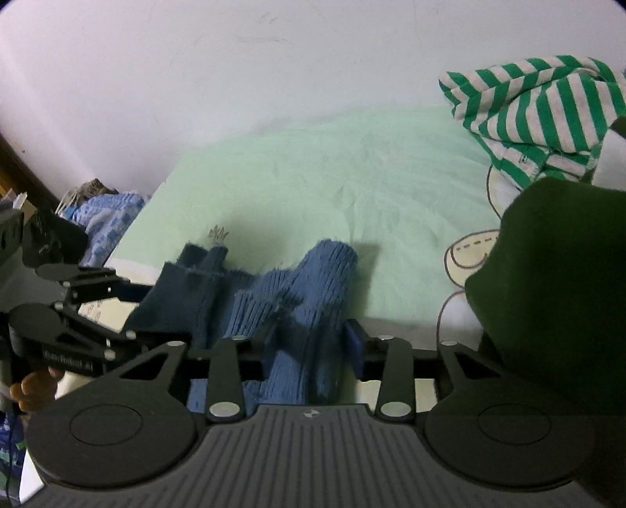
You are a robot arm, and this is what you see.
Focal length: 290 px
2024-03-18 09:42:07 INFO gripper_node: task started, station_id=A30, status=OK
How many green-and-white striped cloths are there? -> Just one
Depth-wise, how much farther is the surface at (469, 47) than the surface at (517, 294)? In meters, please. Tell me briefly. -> By about 0.081 meters.
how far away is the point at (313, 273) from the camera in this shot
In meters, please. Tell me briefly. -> The camera is 0.156 meters from the point at (313, 273).
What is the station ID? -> A30
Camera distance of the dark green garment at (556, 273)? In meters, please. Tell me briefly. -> Roughly 0.081 meters.
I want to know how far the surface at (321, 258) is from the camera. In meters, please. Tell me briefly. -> Maybe 0.160 meters.
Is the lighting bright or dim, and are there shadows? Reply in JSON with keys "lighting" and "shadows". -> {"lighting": "dim", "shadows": true}
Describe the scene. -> A black gripper reaches over a pale green printed sheet, with a blue ribbed knit item near its jaws. Dark green fabric and a striped cloth lie on the right, and a plain pale wall is behind. Another robotic arm or gripper and part of a hand show at the left edge.
